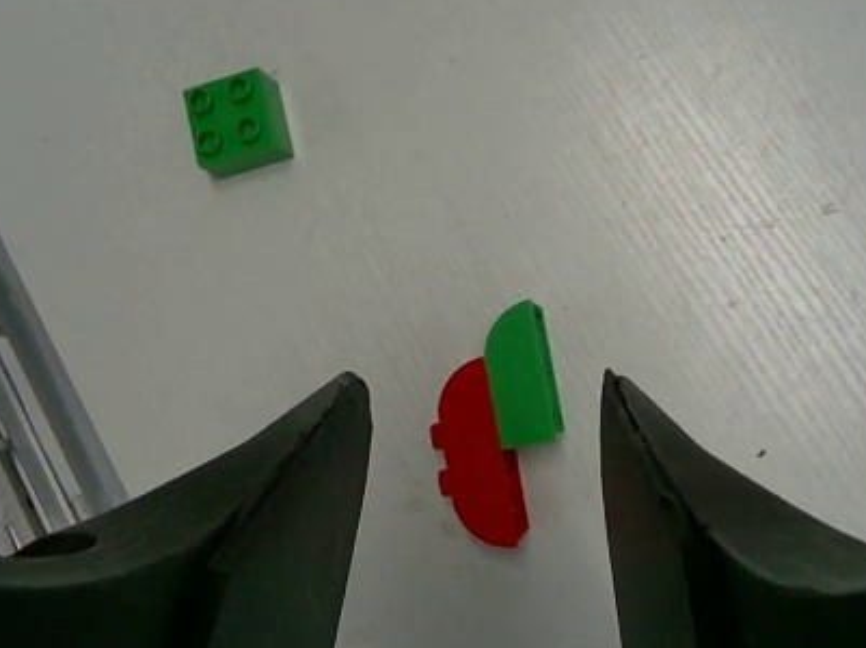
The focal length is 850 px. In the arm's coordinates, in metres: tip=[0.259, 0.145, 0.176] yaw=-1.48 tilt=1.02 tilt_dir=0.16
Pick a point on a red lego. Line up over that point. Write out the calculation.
Red lego: pixel (482, 474)
Going straight down, the gripper lands at: (546, 399)
Error right in the picture: about -0.021 m
Error up in the picture: about -0.024 m
Picture right, in the arm's axes = (cos(yaw), sin(yaw)) = (cos(-1.48), sin(-1.48)) = (0.091, -0.996)
Picture up, in the arm's axes = (-sin(yaw), cos(yaw)) = (0.996, 0.091)
Move = error right * picture right + error up * picture up = -0.021 * (0.091, -0.996) + (-0.024) * (0.996, 0.091) = (-0.026, 0.019) m
Target = tip + move = (0.259, 0.145) + (-0.026, 0.019) = (0.233, 0.164) m
Length of the move = sqrt((-0.026)^2 + 0.019^2) = 0.032 m
Lined up before the move (within 0.02 m)? 0.032 >= 0.02, so no
